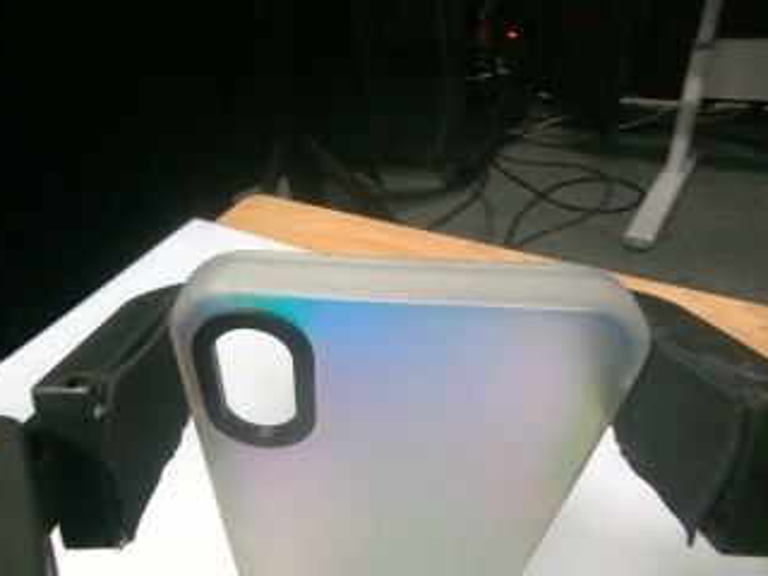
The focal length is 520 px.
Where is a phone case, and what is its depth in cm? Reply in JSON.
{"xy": [394, 462], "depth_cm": 8.6}
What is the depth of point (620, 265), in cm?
133.9
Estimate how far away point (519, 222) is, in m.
1.56
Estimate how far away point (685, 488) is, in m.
0.07
